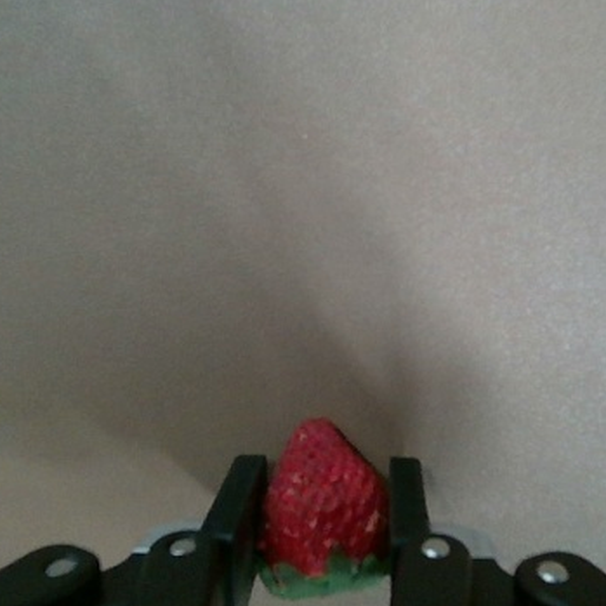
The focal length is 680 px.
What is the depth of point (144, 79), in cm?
14.8
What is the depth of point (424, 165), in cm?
14.8
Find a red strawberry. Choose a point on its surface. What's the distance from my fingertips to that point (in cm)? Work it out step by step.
Where the fingertips would meet: pixel (326, 522), depth ~ 16.4 cm
Red strawberry: pixel (322, 499), depth ~ 13.7 cm
Forward = object depth - fingertip depth = 13.7 - 16.4 = -2.7 cm
Right of the fingertips ~ 0.1 cm
Down from the fingertips ~ -1.5 cm
Distance = sqrt(forward**2 + right**2 + down**2) = sqrt((-2.7)**2 + 0.1**2 + (-1.5)**2) = 3.1 cm
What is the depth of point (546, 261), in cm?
15.0
